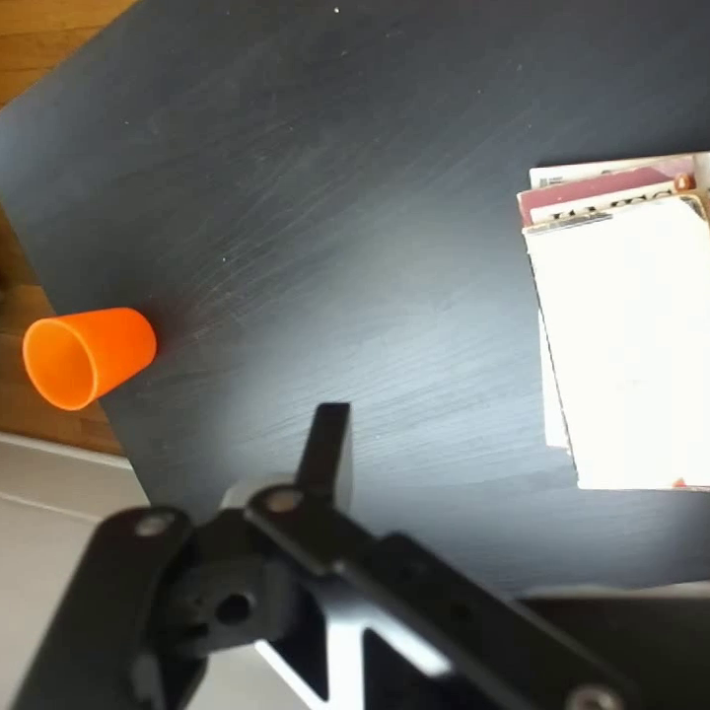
Q1. How wide does the hand have to open to take the orange cup at (113, 349) in cm? Just the number.
A1. 7.4

Q2. Checking: how far is the orange cup at (113, 349) from my camera right now in cm? Just the number.
A2. 59.1

